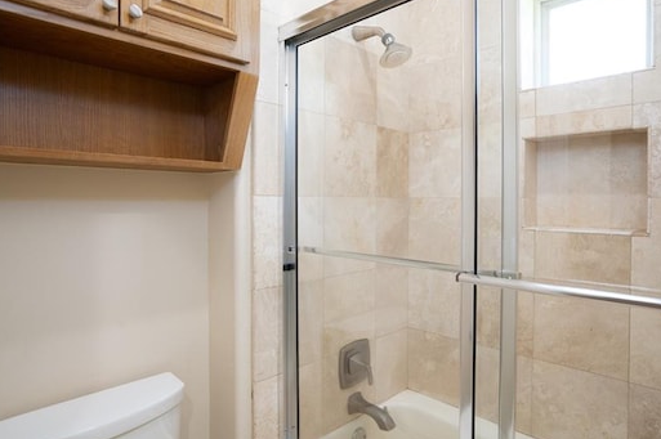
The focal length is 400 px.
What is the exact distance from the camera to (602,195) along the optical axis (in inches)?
43.5

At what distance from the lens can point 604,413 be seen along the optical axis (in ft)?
4.01

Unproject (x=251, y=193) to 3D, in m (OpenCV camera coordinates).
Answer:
(-0.23, -0.08, 1.17)

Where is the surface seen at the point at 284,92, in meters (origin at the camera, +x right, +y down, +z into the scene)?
(-0.14, -0.40, 1.24)

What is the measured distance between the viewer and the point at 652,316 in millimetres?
1113

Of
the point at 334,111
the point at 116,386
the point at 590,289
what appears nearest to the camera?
the point at 590,289

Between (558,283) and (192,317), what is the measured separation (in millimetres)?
990

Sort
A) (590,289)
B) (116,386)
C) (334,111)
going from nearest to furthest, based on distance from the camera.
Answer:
(590,289) → (116,386) → (334,111)

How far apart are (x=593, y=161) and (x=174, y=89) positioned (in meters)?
1.21

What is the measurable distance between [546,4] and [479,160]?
59 centimetres

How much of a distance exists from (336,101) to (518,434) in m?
1.10

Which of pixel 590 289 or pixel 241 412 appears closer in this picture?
pixel 590 289

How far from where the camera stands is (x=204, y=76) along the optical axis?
1064 millimetres

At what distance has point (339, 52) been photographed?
47.8 inches

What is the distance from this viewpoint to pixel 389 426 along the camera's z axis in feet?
4.47

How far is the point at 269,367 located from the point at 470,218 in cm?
76

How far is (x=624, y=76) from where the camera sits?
1097mm

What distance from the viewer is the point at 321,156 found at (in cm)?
128

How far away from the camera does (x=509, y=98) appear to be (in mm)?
863

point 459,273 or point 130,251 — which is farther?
point 130,251

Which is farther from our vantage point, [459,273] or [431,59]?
[431,59]

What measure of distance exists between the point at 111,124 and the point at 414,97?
84 cm

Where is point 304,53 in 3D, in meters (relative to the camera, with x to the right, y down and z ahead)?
(-0.08, -0.52, 1.23)
